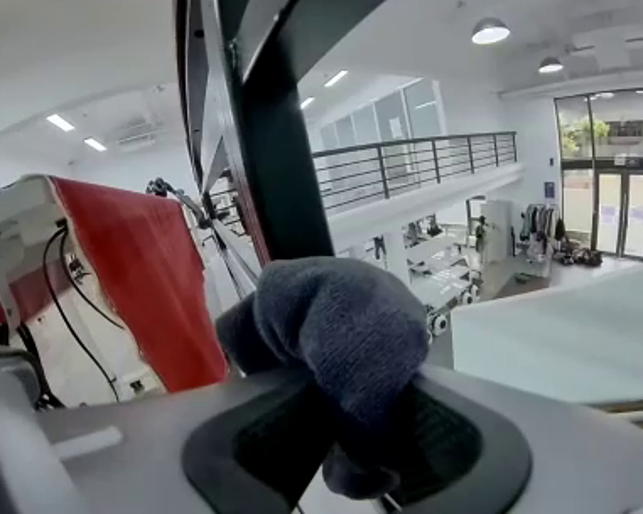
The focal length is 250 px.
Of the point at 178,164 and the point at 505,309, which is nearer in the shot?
the point at 505,309

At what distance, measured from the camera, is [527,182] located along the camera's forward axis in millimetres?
5787

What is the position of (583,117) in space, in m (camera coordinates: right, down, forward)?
(6.665, -3.577, 3.915)

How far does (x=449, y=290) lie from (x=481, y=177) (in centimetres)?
261.0

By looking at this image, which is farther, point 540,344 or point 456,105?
point 456,105

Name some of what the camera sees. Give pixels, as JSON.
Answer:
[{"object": "bunched dark cloth", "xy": [326, 319]}]

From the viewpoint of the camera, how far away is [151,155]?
6.38 metres

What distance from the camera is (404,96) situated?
505.0 centimetres

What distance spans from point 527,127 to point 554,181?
174.3cm

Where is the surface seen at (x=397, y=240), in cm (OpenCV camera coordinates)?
(120.8, -26.4, 393.0)

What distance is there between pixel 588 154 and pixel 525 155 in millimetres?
1784

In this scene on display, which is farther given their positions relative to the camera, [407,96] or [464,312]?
[407,96]

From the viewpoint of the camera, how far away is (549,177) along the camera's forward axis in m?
5.21

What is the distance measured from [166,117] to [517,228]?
34.679ft

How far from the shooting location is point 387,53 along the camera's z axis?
3258 millimetres

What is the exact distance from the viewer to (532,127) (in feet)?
16.64

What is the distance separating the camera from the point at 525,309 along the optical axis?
1.47 metres

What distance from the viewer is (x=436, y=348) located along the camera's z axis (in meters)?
4.26
